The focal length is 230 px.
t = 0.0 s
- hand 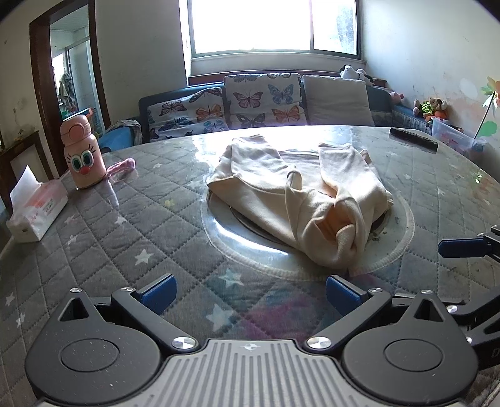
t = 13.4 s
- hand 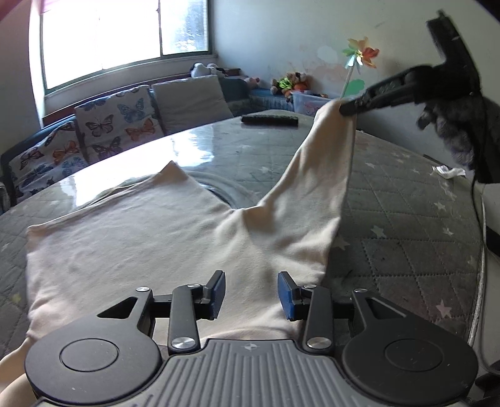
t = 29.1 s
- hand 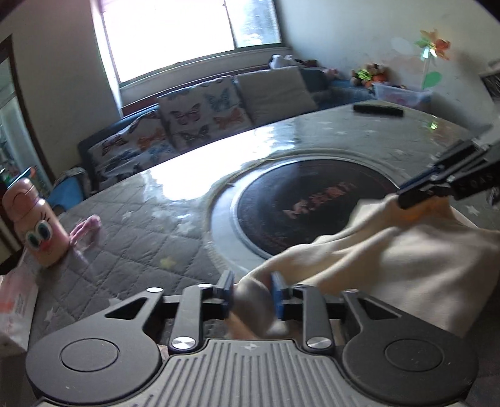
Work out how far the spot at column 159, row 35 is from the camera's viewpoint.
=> 69.9 in
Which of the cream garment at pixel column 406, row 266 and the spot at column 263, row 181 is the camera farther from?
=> The spot at column 263, row 181
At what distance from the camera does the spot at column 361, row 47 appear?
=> 57.5 in
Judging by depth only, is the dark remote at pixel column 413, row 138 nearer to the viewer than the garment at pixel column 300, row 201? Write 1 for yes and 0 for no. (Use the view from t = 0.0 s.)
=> 0
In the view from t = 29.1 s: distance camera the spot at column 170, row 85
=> 79.2 in
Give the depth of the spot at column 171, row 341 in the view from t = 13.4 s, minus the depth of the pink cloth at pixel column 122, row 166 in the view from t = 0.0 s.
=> -13.8 in
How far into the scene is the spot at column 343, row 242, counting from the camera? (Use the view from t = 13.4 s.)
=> 9.3 in
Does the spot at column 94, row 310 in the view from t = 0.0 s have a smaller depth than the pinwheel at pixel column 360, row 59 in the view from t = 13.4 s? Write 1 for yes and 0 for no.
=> 1
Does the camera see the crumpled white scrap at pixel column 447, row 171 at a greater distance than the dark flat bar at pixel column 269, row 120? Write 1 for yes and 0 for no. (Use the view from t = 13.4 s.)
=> 0
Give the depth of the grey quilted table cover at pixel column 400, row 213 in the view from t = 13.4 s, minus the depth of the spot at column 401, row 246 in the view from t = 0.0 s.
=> 1.9 in
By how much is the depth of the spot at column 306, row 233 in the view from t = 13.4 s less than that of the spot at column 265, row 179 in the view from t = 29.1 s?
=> 3.8 in
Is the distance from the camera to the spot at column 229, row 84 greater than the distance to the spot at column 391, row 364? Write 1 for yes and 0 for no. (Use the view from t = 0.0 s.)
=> 1
